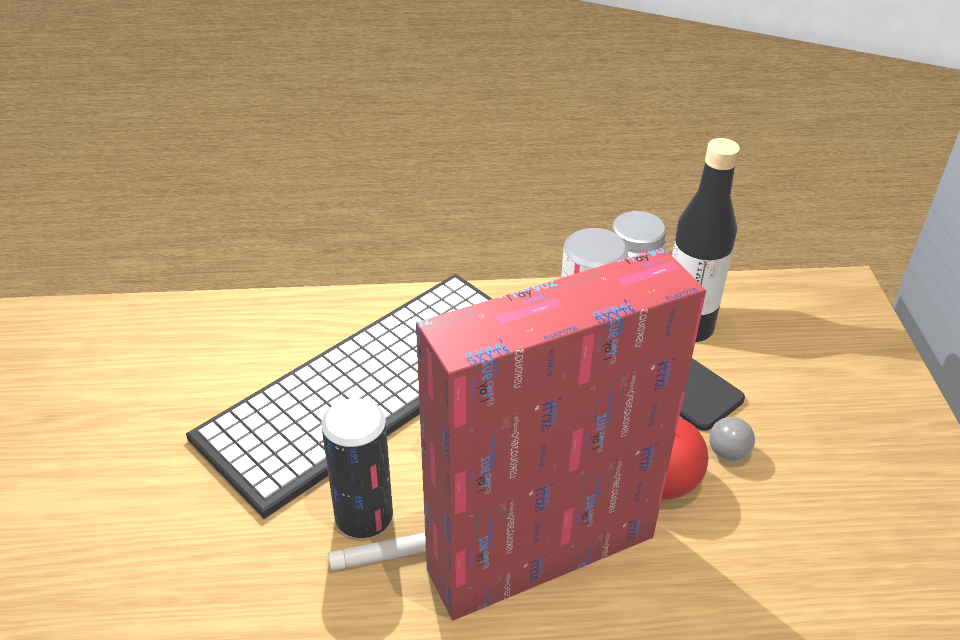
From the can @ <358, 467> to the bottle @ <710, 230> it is 42.7 cm.
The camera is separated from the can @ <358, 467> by 82.0 cm.
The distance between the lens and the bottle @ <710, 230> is 98.9 cm.
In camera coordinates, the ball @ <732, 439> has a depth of 93.3 cm.
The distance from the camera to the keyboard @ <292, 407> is 98.9 cm.
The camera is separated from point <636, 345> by 70.2 cm.
